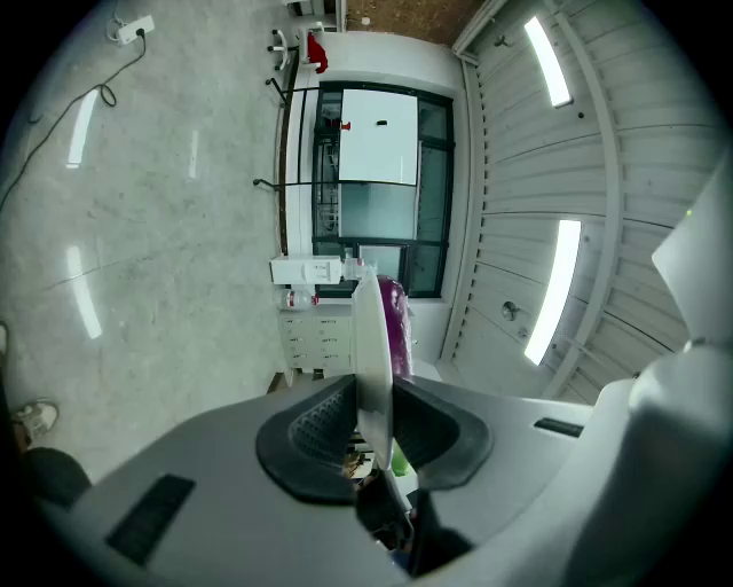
Question: If you measured from the camera, would point column 354, row 180 or point column 301, row 192 be closer? Return JSON.
Answer: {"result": "point column 354, row 180"}

Question: If you measured from the camera, would point column 237, row 189 or point column 344, row 304 be closer? Return JSON.
Answer: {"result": "point column 237, row 189"}

Question: If you measured from the camera, would point column 440, row 338 or point column 432, row 185 be closer? Return JSON.
Answer: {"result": "point column 432, row 185"}

Question: From where this photo was taken, how far away is point column 442, row 241? (Unit: m) Return JSON.
Answer: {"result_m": 2.71}

Question: Based on this photo, what's the distance between point column 344, row 304 and point column 354, row 180? (Unit: m) Return JSON.
Answer: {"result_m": 1.69}

Question: Based on this photo, what's the distance between point column 237, row 189 and point column 301, row 192? (Unit: m) Return JSON.
Answer: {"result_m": 1.00}

